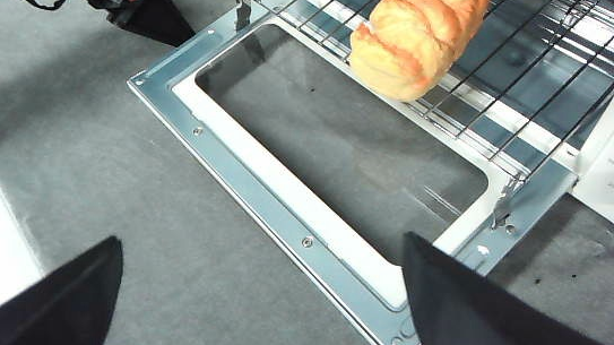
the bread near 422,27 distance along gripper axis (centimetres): 19.3
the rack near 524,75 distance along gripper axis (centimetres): 26.9
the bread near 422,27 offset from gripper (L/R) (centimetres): right: 9.3
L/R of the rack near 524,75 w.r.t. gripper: right
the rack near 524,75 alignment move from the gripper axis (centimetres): right: 19.7 / down: 3.0
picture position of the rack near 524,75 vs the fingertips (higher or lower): higher
